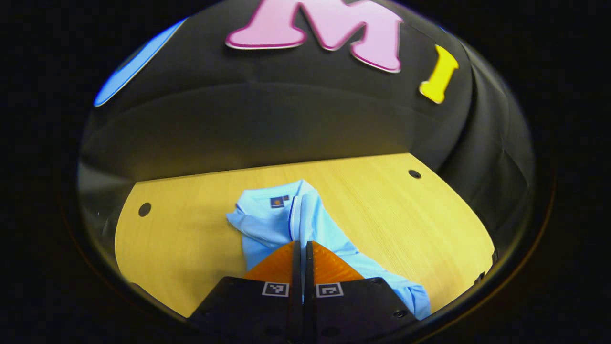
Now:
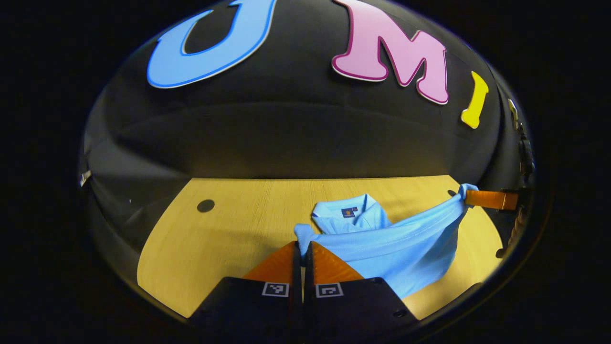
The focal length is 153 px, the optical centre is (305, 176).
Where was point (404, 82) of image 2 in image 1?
[330, 45]
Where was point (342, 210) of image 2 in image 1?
[271, 199]
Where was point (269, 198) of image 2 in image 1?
[199, 193]
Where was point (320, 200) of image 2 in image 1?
[246, 190]
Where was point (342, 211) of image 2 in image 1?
[270, 200]
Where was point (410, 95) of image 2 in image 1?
[342, 60]
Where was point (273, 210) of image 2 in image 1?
[201, 207]
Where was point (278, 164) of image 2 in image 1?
[199, 157]
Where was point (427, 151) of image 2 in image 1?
[378, 126]
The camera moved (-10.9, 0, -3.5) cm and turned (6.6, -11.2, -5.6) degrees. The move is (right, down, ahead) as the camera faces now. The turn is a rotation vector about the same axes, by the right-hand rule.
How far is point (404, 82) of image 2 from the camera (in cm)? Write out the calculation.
Same point in image 1: (330, 45)
Lens distortion: too large to triangulate
Depth by eye: about 21.5 cm
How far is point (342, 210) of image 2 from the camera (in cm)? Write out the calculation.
Same point in image 1: (271, 199)
Lens distortion: too large to triangulate
Depth by eye: about 34.9 cm
